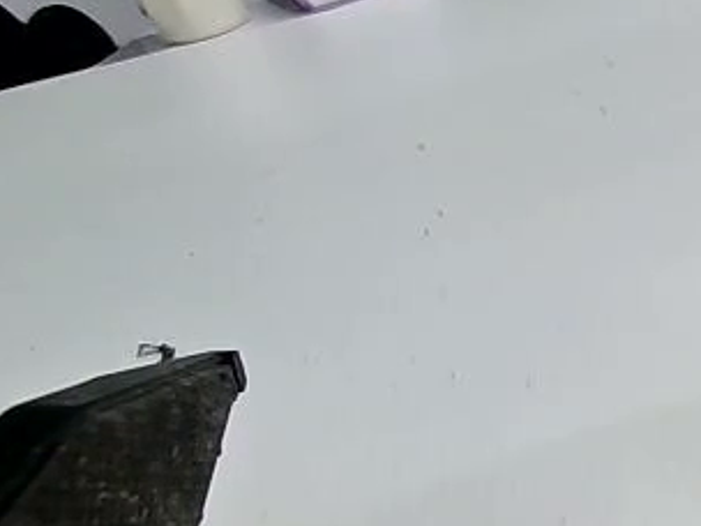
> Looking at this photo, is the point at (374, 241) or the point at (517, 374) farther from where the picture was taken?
The point at (374, 241), by depth.
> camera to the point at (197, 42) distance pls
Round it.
50 centimeters from the camera.
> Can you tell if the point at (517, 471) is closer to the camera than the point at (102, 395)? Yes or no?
no
